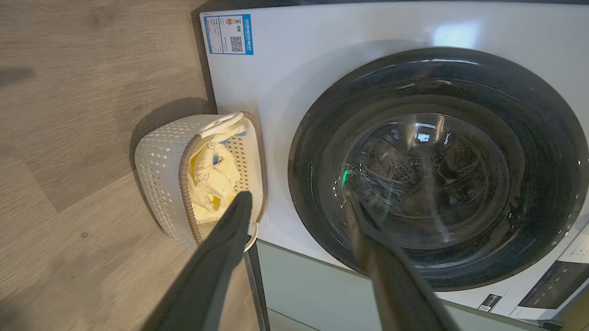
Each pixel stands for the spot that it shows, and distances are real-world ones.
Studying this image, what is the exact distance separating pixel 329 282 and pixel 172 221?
49.2 cm

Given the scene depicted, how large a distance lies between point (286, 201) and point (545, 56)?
1.735 feet

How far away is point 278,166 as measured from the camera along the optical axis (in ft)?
1.86

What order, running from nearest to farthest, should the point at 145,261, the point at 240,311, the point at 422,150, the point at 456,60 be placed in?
the point at 456,60
the point at 422,150
the point at 145,261
the point at 240,311

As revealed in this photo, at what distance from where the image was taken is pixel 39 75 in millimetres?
318

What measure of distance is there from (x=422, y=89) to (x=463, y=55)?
65mm

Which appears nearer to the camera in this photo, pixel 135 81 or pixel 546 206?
pixel 546 206

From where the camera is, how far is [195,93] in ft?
1.81

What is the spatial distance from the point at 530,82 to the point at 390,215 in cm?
32.8

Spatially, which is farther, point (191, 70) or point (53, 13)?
point (191, 70)

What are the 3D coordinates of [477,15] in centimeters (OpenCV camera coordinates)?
(24.0, -19.8, 30.3)

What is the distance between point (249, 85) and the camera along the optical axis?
1.623 ft

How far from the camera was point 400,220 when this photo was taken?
1.689 ft

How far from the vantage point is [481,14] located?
0.30 meters

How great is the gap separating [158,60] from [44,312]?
46.1 cm

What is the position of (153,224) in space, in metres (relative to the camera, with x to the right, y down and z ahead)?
(-0.297, 0.124, 0.512)

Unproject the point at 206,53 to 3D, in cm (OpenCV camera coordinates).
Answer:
(-20.1, -25.4, 55.3)

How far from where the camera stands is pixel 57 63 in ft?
1.10

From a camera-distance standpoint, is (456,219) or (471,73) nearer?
(471,73)

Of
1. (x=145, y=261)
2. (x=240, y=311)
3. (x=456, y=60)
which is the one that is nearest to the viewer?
(x=456, y=60)

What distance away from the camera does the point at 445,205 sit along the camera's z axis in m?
0.46

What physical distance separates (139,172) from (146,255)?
194mm

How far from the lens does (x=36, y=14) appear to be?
30.5 cm
